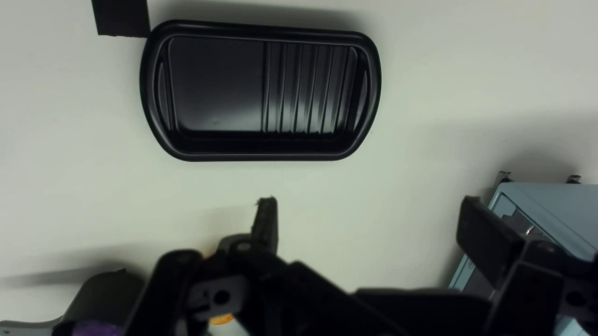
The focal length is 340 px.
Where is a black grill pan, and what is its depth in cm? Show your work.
Pixel: (261, 156)
Edge pixels: (139, 87), (378, 103)
Apparent size = sqrt((378 - 139)^2 + (103 - 87)^2) = 240 px
Real size ≈ 26.2 cm
Depth = focal length * real size / apparent size = 340 * 26.2 / 240 = 37.1 cm
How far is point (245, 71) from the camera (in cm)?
37.8
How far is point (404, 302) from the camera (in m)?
0.092
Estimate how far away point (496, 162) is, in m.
0.510
